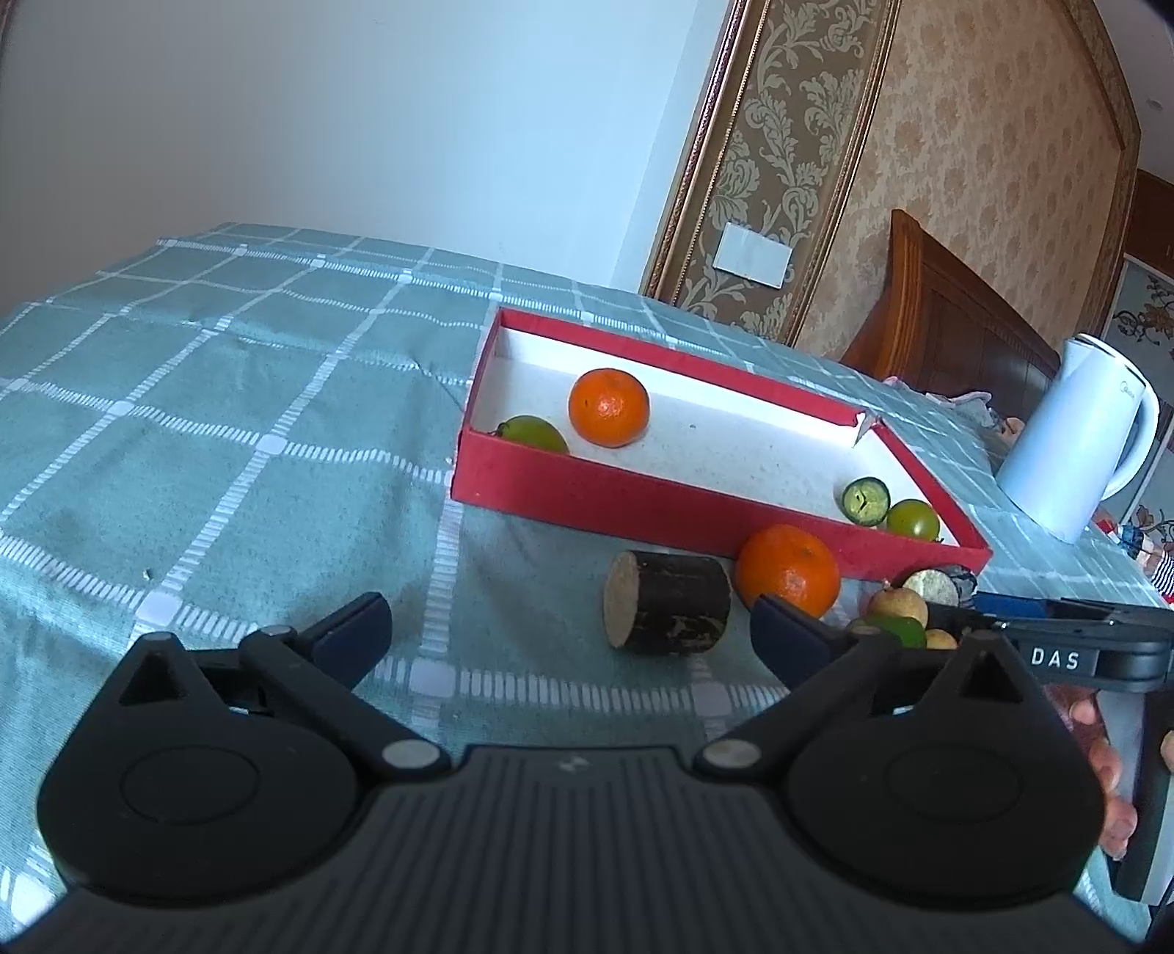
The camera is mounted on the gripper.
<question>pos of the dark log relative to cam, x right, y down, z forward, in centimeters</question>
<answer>(2.9, 4.3, 16.5)</answer>
